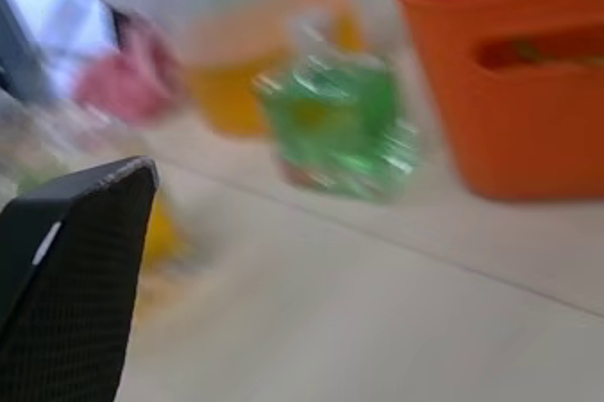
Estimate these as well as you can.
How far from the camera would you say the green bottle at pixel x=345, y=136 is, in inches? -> 18.8 in
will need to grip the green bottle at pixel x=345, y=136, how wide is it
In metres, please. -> 0.096 m
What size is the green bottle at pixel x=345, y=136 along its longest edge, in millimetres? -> 138 mm
